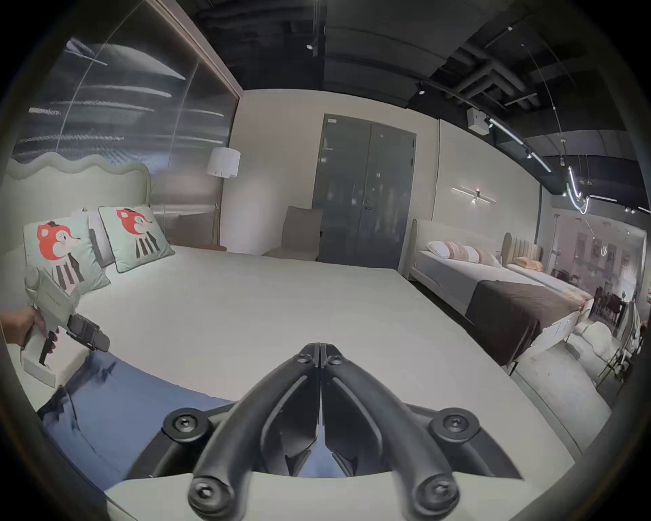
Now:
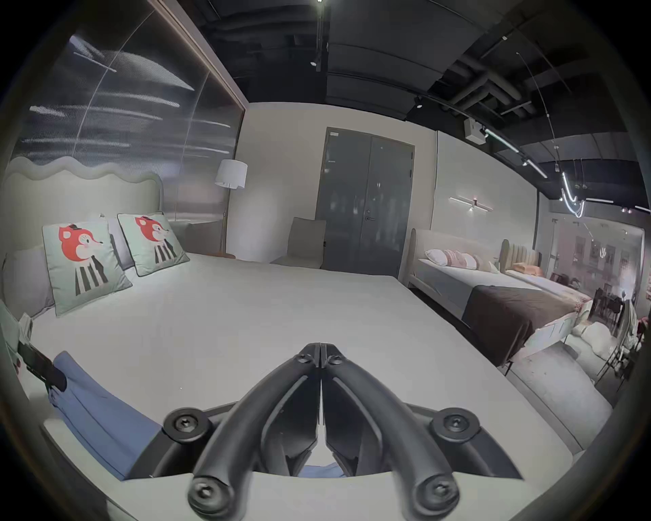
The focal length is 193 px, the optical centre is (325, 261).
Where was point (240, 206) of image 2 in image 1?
[234, 196]
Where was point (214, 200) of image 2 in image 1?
[205, 190]
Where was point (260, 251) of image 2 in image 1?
[253, 242]
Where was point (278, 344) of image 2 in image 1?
[257, 356]
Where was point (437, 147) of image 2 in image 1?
[440, 136]
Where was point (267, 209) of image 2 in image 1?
[262, 199]
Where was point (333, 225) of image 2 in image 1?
[330, 215]
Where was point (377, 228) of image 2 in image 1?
[377, 218]
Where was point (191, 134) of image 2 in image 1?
[182, 124]
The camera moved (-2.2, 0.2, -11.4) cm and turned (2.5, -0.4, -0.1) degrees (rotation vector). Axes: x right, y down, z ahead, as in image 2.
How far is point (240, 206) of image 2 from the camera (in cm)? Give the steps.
Match in image 1: (234, 196)
Lens distortion: too large to triangulate
Estimated depth ≈ 264.5 cm
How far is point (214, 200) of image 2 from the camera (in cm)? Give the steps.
Match in image 1: (205, 190)
Lens distortion: too large to triangulate
Estimated depth ≈ 225.0 cm
